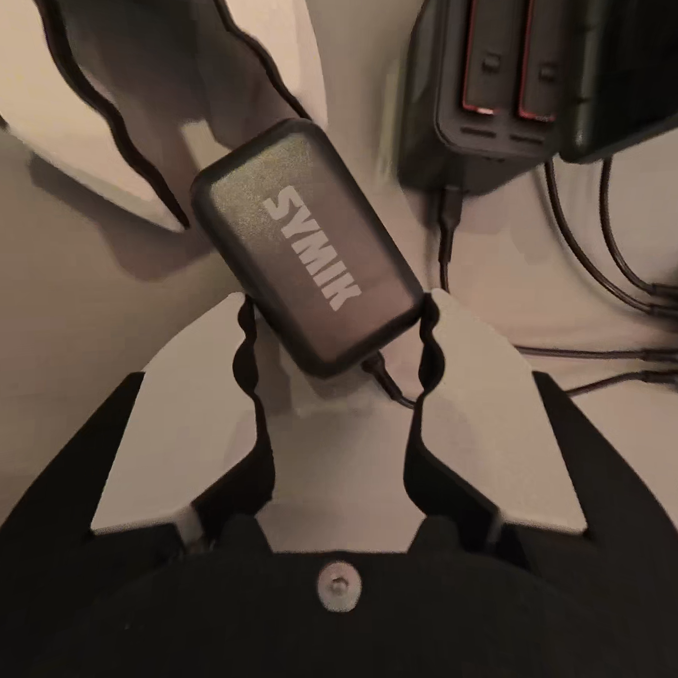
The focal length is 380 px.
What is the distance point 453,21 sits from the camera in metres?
0.120

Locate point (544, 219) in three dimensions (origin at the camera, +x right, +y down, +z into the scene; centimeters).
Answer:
(10.0, -5.9, 18.1)

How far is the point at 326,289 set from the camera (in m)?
0.116

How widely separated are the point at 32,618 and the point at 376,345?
93 mm

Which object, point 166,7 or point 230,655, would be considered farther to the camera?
point 166,7

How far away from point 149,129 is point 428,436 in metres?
0.168

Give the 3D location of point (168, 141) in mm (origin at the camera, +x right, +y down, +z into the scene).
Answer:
(-73, -85, 159)

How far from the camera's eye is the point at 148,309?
0.541ft

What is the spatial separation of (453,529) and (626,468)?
1.41 inches

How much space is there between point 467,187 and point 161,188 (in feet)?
0.398

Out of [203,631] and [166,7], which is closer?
[203,631]

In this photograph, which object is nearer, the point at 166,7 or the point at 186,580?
the point at 186,580

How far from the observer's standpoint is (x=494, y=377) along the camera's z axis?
8.9cm

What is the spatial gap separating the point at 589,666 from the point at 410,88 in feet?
0.591

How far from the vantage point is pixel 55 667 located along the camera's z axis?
0.045 metres

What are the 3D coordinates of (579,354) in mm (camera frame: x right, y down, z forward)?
(113, 7, 179)

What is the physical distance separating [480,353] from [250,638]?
0.075 metres

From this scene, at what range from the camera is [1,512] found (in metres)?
0.166

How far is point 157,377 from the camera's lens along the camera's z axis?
0.089 metres

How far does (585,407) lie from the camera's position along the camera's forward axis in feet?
0.635

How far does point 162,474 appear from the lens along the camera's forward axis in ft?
0.227
